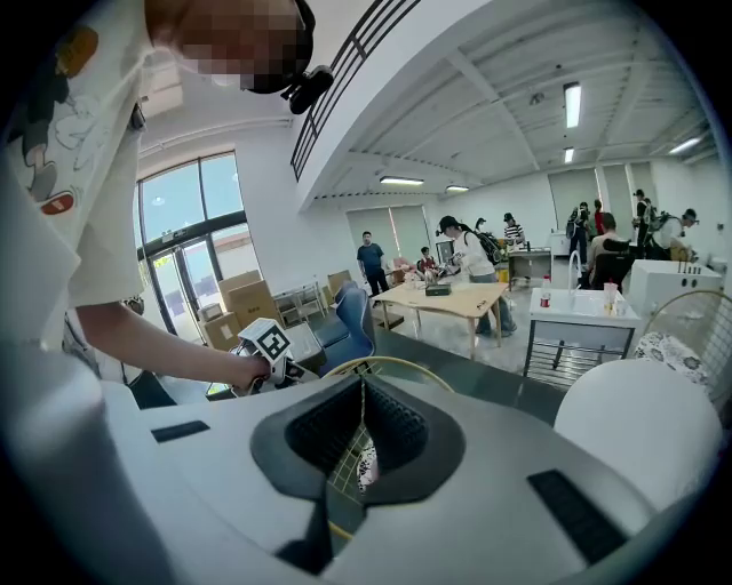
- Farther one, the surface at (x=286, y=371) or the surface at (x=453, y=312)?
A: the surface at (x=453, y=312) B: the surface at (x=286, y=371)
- A
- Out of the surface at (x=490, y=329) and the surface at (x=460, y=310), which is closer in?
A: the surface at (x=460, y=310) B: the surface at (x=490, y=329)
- A
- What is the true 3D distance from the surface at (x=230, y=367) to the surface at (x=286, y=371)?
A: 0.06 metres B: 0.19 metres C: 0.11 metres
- C
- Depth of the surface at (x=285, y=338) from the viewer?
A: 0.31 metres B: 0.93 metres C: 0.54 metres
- A
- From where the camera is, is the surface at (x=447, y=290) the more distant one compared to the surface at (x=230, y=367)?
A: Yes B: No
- A
